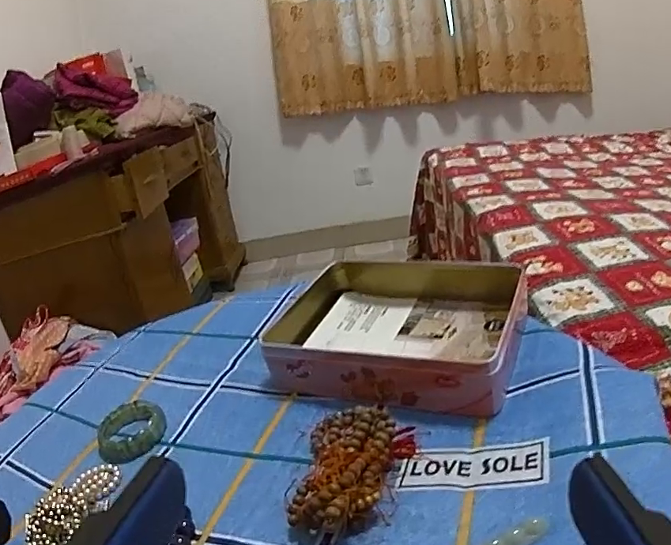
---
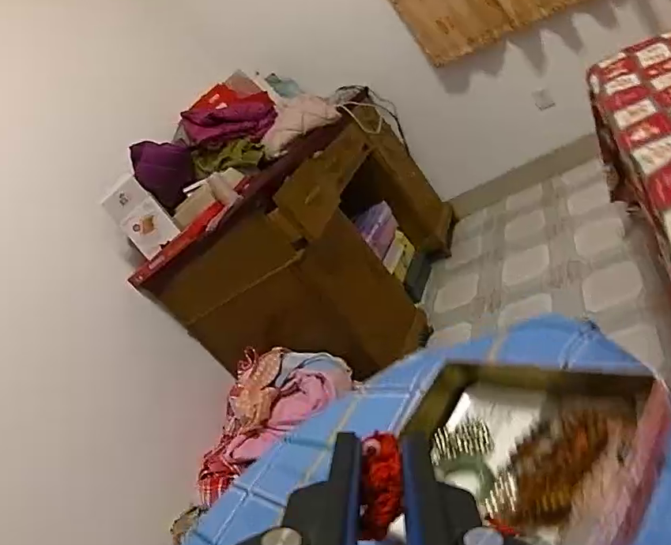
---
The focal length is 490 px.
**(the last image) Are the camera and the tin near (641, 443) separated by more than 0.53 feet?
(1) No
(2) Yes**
2

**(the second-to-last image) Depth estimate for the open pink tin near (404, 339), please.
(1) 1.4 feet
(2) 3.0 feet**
1

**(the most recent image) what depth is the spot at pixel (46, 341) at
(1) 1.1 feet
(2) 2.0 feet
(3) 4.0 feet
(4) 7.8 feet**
3

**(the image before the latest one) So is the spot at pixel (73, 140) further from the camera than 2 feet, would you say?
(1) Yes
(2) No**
1

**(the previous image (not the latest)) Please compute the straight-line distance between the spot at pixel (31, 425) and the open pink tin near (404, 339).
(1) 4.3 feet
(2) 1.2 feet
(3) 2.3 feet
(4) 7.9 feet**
2

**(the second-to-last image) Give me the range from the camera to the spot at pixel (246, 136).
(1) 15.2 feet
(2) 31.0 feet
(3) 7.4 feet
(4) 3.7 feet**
3

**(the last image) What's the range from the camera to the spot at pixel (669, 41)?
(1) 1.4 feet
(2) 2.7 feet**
2

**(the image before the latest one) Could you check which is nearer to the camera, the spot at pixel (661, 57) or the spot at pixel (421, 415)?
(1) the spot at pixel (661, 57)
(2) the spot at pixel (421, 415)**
2

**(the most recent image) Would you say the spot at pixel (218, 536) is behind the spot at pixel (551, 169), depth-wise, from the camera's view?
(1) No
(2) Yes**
1

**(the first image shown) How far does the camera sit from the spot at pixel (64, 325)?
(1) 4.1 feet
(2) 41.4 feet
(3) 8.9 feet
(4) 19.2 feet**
1

